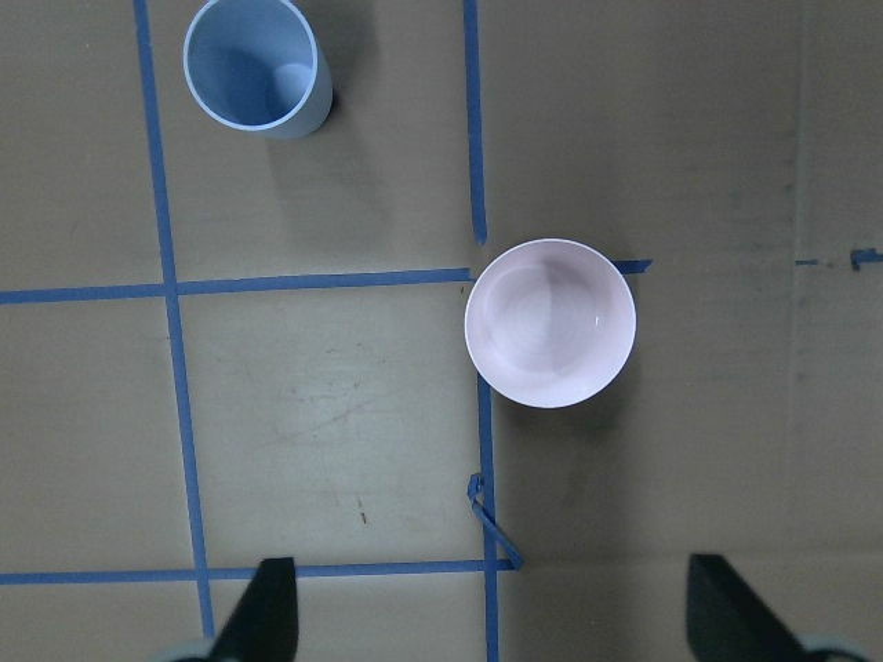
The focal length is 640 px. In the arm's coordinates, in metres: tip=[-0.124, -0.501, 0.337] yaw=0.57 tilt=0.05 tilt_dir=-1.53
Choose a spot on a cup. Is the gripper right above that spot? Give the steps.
Cup: at (255, 68)
Spot straight below the gripper: (473, 351)
Error right in the picture ≈ -0.151 m
Error up in the picture ≈ 0.199 m
Picture right, in the arm's axes = (cos(yaw), sin(yaw)) = (cos(0.57), sin(0.57)) = (0.842, 0.540)
Picture up, in the arm's axes = (-sin(yaw), cos(yaw)) = (-0.540, 0.842)
Move = error right × picture right + error up × picture up = -0.151 × (0.842, 0.540) + 0.199 × (-0.540, 0.842) = (-0.235, 0.086) m
New position = tip + move = (-0.124, -0.501) + (-0.235, 0.086) = (-0.359, -0.415) m
Distance to move = √((-0.235)² + 0.086²) = 0.250 m
Lined up (within 0.02 m)? 0.250 ≥ 0.02, so no
